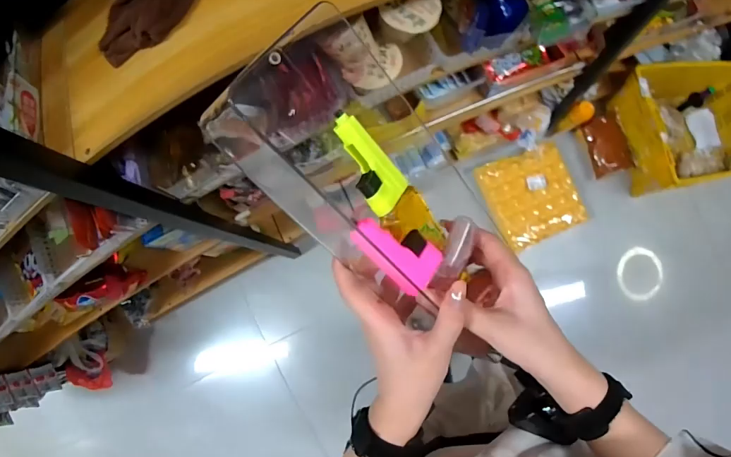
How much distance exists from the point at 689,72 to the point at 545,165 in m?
0.608

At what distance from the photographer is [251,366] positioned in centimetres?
130.2

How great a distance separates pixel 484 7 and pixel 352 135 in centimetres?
33.0

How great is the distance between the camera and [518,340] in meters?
0.289

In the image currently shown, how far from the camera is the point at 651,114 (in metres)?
1.014

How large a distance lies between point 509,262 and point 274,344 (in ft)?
3.604

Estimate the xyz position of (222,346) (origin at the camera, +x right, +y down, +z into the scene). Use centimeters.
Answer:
(-47.1, 37.0, 131.8)

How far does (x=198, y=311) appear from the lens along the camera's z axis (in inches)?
50.48

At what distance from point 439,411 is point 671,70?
125.8cm

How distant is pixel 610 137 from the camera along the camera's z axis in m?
1.187

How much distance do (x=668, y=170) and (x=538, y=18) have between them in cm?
74.8

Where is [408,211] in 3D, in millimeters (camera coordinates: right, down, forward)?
(32, -13, 322)

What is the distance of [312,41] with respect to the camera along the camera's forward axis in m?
0.495

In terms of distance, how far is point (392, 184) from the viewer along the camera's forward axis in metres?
0.309

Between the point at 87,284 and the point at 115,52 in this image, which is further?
the point at 87,284

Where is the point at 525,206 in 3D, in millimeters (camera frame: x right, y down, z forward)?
(471, -69, 1221)

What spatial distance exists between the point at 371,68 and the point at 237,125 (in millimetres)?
205

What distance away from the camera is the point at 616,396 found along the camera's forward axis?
0.919ft

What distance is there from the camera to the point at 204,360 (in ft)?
4.417
